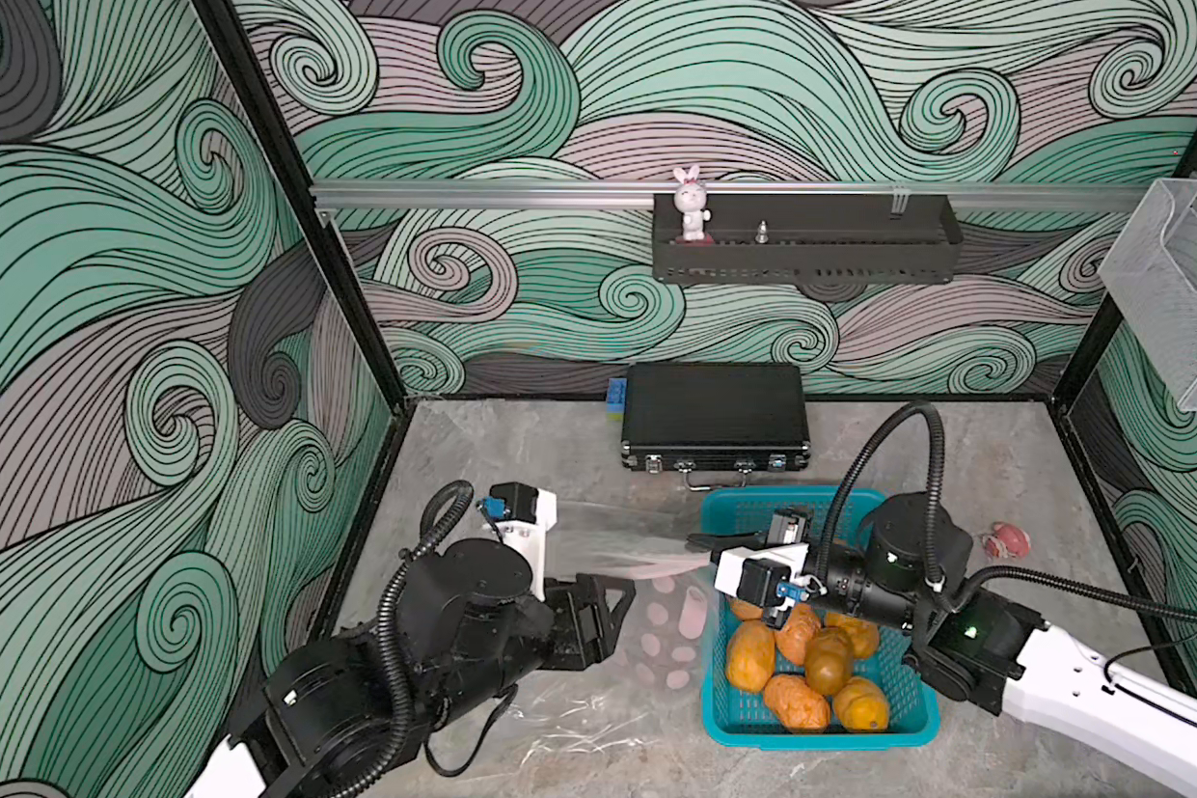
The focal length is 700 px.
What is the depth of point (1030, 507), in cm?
109.2
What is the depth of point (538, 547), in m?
0.541
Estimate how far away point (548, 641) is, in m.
0.522
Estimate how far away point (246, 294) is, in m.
0.873
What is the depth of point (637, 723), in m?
0.871
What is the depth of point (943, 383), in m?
1.269
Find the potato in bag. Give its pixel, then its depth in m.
(828, 662), 0.828 m
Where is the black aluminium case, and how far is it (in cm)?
(665, 403), 116.6 cm
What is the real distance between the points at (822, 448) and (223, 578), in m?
0.853
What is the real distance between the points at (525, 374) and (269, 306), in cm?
41.3
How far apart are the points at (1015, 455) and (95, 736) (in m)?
1.226
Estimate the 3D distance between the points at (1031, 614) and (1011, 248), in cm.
71.3
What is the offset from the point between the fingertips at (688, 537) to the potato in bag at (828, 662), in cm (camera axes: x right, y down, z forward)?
16.2, 17.0, 20.0
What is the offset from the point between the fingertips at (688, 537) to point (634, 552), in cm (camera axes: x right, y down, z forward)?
-4.8, 1.3, 0.1
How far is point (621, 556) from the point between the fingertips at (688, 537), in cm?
6.2
